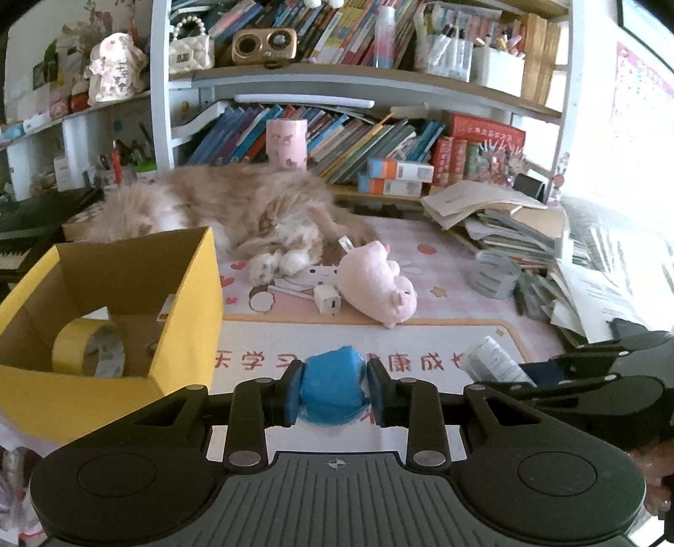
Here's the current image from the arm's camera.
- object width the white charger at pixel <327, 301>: 33 millimeters
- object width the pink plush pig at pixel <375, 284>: 76 millimeters
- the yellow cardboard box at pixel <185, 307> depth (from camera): 235 millimeters
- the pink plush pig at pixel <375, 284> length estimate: 109 millimeters
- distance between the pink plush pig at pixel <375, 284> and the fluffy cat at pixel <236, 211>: 272 millimeters
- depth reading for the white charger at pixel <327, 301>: 394 millimeters
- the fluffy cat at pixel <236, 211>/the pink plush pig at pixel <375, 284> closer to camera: The pink plush pig
